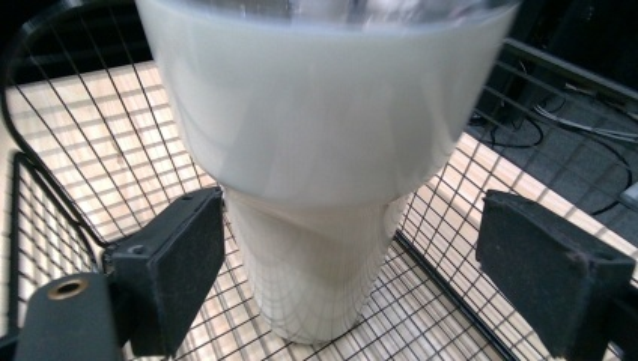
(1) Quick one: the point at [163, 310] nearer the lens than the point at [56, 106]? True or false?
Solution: true
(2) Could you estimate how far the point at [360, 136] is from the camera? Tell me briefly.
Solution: Looks like 7.0cm.
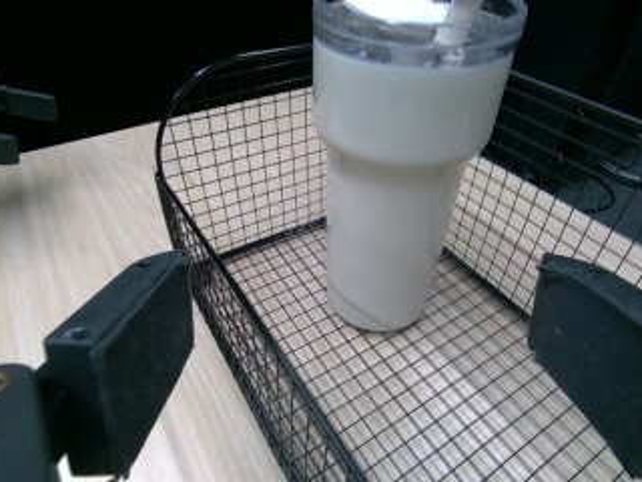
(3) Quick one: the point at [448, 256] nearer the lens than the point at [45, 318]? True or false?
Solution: false
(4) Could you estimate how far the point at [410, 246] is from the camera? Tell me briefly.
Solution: Looks like 25.7cm.
